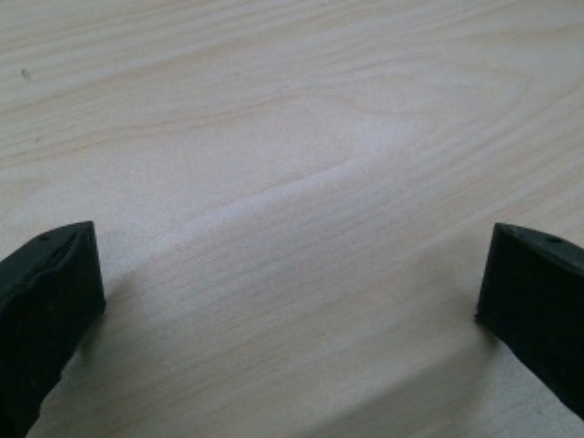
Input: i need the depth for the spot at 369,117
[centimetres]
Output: Close to 12.8 centimetres.
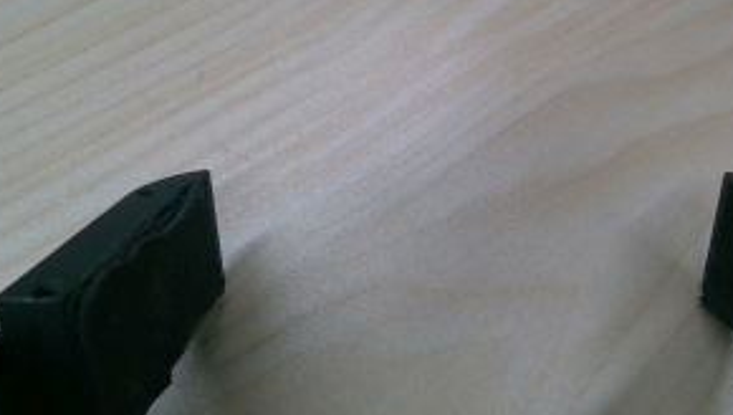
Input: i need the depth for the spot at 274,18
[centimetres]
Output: Close to 12.8 centimetres.
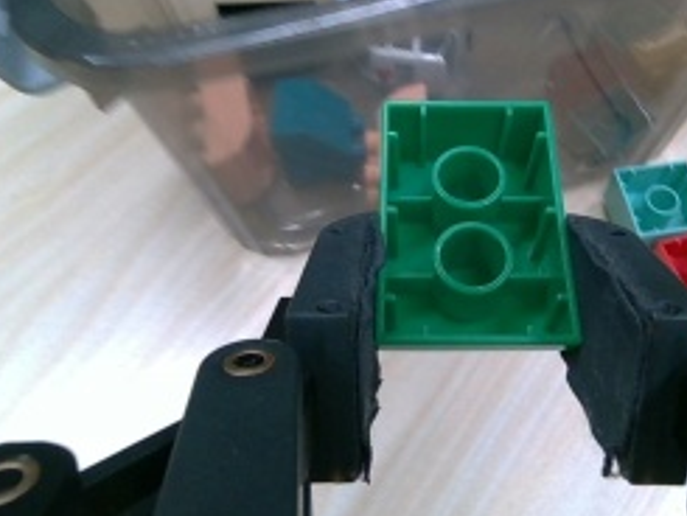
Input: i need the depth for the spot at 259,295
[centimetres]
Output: Close to 25.0 centimetres.
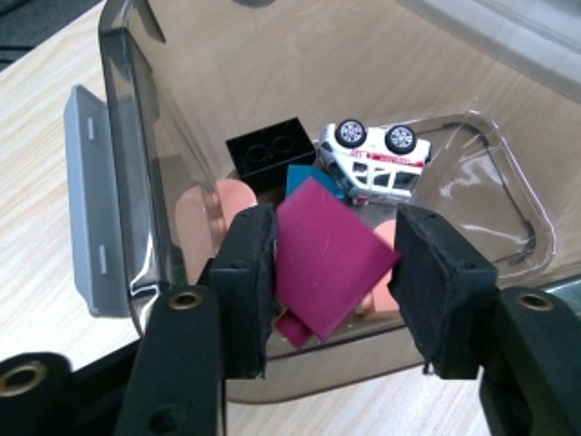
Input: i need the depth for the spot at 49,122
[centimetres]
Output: Close to 28.2 centimetres.
